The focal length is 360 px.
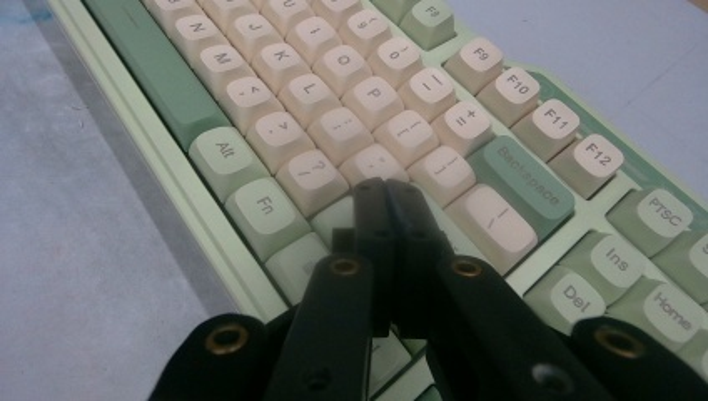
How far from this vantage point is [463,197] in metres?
0.118

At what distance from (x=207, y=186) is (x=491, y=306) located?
0.094 metres

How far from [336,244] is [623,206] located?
0.105 metres

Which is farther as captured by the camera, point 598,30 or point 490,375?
point 598,30

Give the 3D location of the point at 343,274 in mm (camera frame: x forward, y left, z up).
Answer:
(70, 2, -14)

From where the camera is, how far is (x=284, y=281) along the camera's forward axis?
0.100 meters

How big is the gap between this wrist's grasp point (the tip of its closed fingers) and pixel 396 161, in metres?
0.022

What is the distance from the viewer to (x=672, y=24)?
25.5 cm

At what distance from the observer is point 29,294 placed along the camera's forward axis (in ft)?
0.365

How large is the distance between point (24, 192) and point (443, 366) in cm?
14.8

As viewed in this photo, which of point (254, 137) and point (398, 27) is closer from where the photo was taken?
point (254, 137)

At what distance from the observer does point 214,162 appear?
111 millimetres

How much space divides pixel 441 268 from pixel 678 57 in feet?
0.906

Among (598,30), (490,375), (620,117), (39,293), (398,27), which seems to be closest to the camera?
(490,375)

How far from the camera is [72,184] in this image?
0.130m

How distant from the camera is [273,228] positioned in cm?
10.4

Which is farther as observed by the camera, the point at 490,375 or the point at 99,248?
the point at 99,248

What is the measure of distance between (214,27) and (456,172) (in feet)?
0.348

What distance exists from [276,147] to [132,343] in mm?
74

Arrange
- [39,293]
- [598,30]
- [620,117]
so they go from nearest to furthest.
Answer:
[39,293] < [620,117] < [598,30]

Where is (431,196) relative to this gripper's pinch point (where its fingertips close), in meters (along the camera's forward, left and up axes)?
(0.008, -0.017, 0.008)

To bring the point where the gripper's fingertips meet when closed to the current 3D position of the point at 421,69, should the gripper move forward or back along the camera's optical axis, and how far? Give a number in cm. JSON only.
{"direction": "forward", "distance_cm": 2.8}

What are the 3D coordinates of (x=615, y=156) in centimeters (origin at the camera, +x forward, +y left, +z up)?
(12.4, -9.0, 1.5)

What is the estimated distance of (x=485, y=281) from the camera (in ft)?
0.222

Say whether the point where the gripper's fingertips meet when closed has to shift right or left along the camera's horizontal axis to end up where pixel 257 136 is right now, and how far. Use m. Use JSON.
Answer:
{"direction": "left", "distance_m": 0.040}

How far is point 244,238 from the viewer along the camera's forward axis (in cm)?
11.2

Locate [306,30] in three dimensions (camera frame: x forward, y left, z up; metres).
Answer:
(0.143, 0.018, 0.067)
